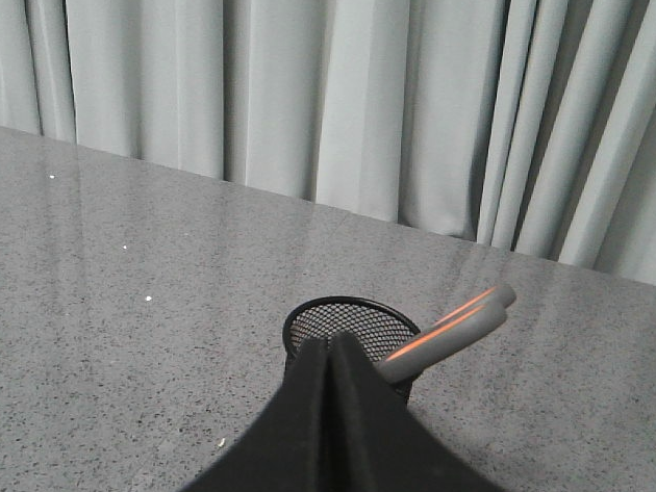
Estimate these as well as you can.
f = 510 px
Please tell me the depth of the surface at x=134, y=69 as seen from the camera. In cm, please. 80.8
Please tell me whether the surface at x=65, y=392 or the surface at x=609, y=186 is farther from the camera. surface at x=609, y=186
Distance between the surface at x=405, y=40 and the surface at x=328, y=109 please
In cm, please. 13.9
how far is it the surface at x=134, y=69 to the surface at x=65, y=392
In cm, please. 59.6
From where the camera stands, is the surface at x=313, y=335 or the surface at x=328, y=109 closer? surface at x=313, y=335
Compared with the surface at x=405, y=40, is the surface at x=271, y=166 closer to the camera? no
